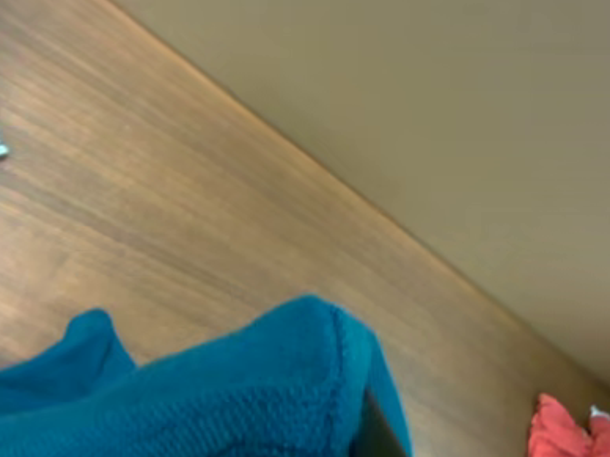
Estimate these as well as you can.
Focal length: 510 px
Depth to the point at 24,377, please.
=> It's roughly 42.2 cm from the lens.
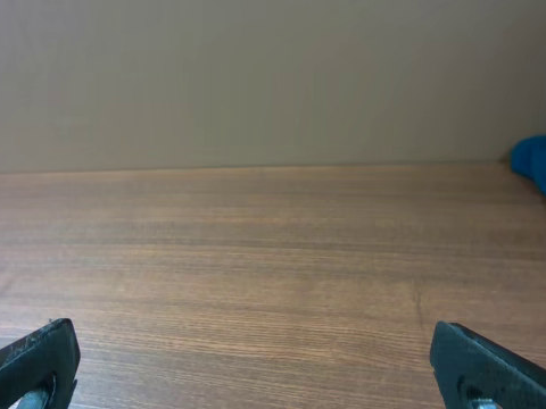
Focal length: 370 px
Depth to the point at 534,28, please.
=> It's roughly 48.2 cm from the lens.
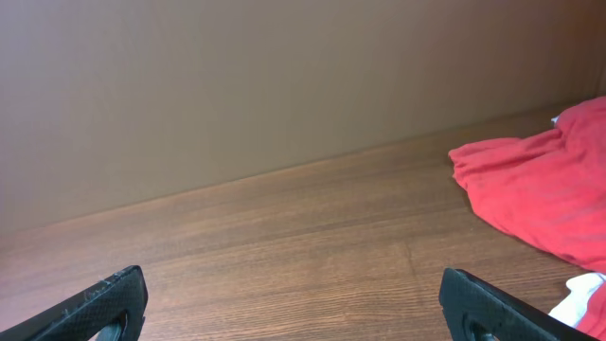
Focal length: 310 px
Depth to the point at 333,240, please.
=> It's roughly 39.9 cm from the lens.
